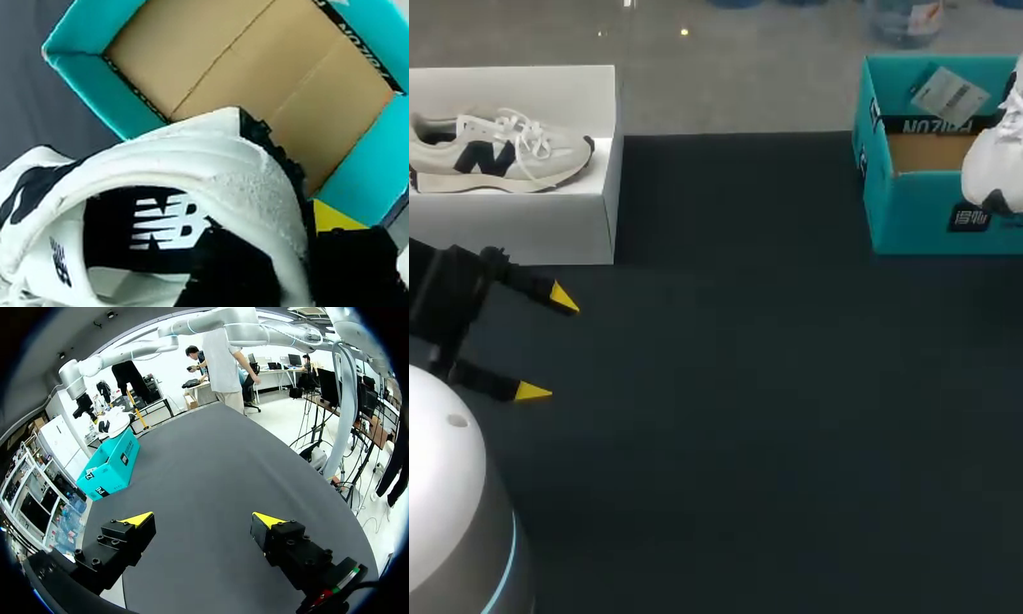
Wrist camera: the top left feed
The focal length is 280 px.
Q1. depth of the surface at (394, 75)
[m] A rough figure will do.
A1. Depth: 0.32 m.

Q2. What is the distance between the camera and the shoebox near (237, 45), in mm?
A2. Around 366 mm.

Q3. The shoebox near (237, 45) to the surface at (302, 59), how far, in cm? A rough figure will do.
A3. Roughly 10 cm in a straight line.

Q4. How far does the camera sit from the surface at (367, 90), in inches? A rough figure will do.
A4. Roughly 15 in.

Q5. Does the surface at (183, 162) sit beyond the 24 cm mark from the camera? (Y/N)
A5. N

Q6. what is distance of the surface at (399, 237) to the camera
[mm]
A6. It's about 470 mm away.

